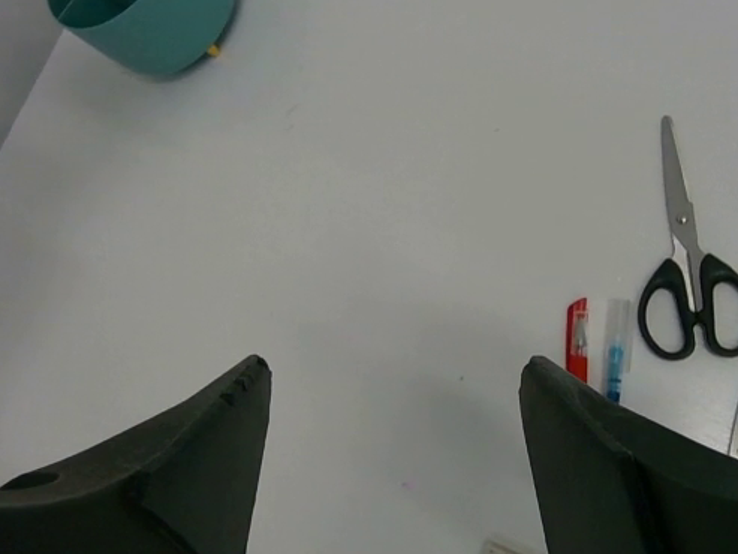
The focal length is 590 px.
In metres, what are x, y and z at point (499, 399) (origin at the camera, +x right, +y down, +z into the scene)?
(0.083, 0.078, 0.371)

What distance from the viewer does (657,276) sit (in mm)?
343

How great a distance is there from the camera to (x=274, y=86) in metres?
0.516

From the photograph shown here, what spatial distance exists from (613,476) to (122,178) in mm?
568

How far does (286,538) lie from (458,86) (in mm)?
349

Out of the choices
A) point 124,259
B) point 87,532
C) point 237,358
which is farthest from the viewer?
point 124,259

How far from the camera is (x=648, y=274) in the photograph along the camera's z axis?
35.0cm

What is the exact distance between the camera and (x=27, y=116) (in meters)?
0.656

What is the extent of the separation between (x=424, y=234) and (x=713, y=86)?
0.210m

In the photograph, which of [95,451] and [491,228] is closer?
[95,451]

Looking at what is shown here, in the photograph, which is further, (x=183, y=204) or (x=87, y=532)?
(x=183, y=204)

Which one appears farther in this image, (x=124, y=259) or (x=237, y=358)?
(x=124, y=259)

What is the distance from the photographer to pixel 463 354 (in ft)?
1.274

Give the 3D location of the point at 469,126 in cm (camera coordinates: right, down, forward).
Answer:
(7.3, -11.0, 42.7)

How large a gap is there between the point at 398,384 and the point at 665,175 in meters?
0.219

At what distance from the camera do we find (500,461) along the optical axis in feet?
1.186

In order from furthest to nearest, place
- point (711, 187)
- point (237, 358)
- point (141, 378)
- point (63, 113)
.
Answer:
point (63, 113)
point (141, 378)
point (237, 358)
point (711, 187)

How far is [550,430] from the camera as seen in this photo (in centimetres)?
11.8

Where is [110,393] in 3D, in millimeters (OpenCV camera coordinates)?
(-220, 99, 511)

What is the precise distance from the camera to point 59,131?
62.7 centimetres

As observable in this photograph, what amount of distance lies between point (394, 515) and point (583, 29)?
358 millimetres

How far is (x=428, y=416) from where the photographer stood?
0.388 metres

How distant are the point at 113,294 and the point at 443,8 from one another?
375mm
